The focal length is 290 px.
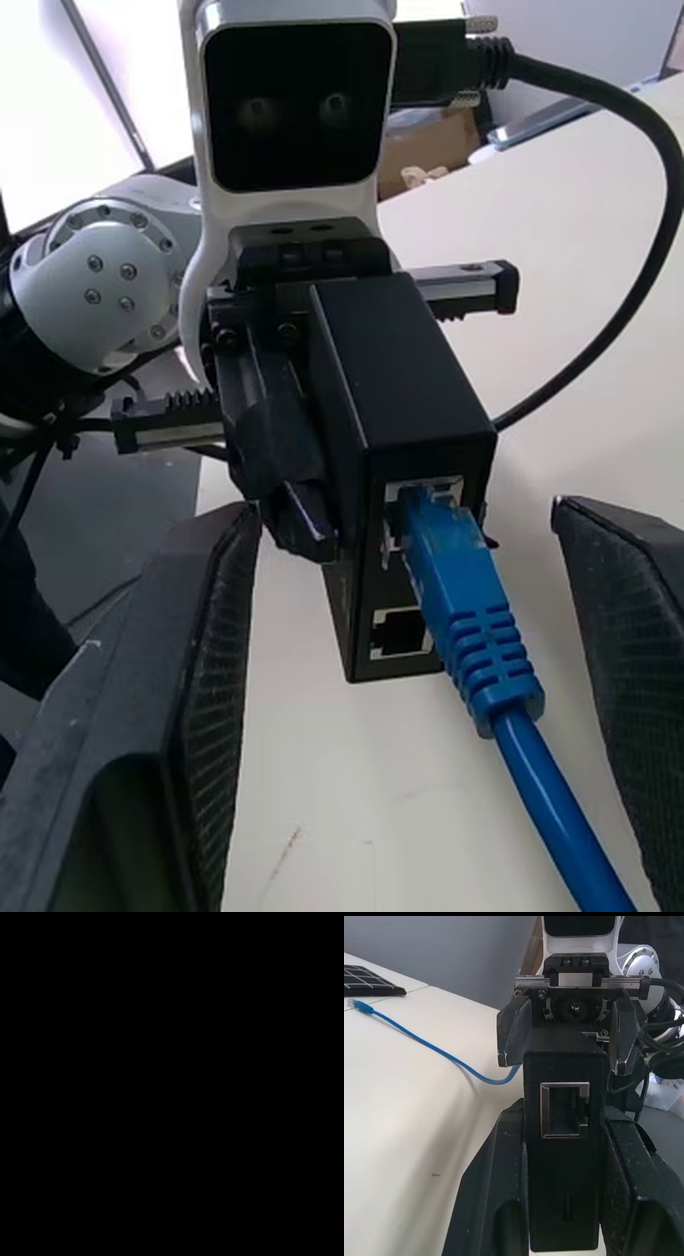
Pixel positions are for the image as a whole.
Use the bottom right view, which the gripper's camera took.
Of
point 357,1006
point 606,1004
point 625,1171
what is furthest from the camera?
point 357,1006

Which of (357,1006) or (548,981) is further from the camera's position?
(357,1006)

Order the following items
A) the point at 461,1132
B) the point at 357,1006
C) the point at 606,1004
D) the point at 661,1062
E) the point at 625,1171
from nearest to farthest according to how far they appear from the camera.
the point at 625,1171, the point at 606,1004, the point at 461,1132, the point at 661,1062, the point at 357,1006

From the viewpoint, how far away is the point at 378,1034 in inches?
14.91

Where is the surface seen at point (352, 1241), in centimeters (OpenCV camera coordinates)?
(-8.8, 8.5, 16.2)

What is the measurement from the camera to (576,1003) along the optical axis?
0.505ft

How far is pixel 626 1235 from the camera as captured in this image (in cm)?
6.0

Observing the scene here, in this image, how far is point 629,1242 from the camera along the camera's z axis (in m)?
0.06

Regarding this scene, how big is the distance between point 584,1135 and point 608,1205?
0.060 feet

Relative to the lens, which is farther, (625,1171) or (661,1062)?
(661,1062)

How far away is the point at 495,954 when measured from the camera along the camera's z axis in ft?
2.77

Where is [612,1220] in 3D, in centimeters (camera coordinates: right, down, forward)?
(2.4, 3.2, 6.7)

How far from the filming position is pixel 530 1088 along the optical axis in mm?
75

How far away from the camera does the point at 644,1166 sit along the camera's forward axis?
0.06 meters

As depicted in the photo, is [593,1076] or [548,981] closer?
[593,1076]

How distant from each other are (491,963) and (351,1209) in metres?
0.80

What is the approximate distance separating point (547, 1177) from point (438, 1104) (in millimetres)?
232

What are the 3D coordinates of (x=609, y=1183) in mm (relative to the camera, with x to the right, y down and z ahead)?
(24, 24, 70)

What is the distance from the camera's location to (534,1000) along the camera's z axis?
160 mm

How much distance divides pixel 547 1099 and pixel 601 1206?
32mm

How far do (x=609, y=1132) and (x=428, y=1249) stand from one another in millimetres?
147

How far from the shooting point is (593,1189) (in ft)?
0.24
